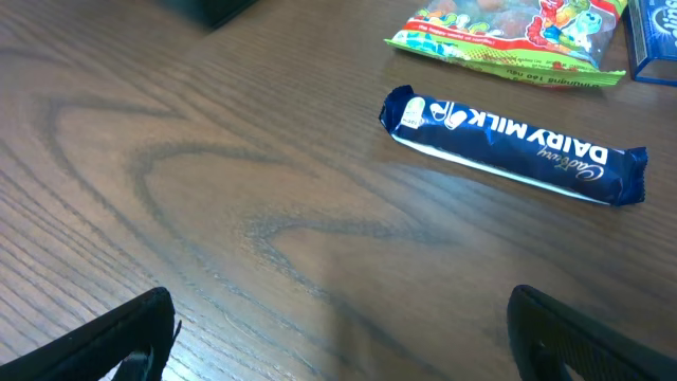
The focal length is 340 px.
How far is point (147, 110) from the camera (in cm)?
24.4
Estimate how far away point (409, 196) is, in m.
0.202
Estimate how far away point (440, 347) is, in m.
0.164
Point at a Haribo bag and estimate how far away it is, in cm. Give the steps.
Location: (534, 41)
Edge pixels: (387, 43), (608, 43)
Size in the image = 608 − 387 = 221 px
Physical size ≈ 14.8 cm
Distance from the camera = focal length × physical size / size in the image = 340 × 14.8 / 221 = 22.8 cm
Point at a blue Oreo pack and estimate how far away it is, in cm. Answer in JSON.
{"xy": [645, 61], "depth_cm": 22.3}
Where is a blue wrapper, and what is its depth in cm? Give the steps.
Location: (461, 133)
Edge pixels: (381, 112), (644, 181)
Size in the image = √((644 − 381)² + (181 − 112)²) = 272 px
Physical size ≈ 14.3 cm
Distance from the camera = focal length × physical size / size in the image = 340 × 14.3 / 272 = 17.9 cm
